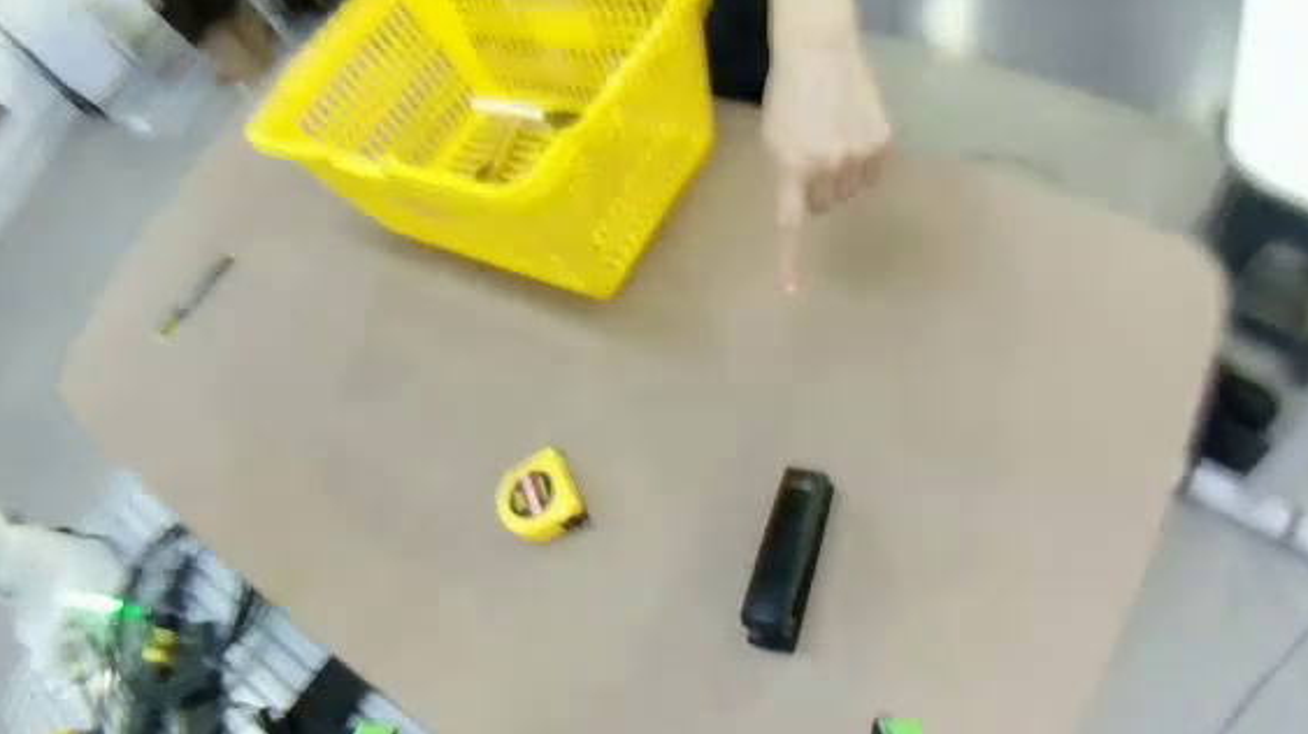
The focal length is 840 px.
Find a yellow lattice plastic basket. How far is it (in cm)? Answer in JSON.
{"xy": [502, 98], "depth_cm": 81.1}
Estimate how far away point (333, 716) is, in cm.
77.9
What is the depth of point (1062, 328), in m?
0.547
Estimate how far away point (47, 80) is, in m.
3.021
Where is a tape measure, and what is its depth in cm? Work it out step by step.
Pixel: (540, 505)
Edge pixels: (500, 518), (573, 482)
Apparent size = √((573 - 500)² + (518 - 482)²) = 81 px
Real size ≈ 6.1 cm
Depth = focal length × real size / apparent size = 840 × 6.1 / 81 = 63.3 cm
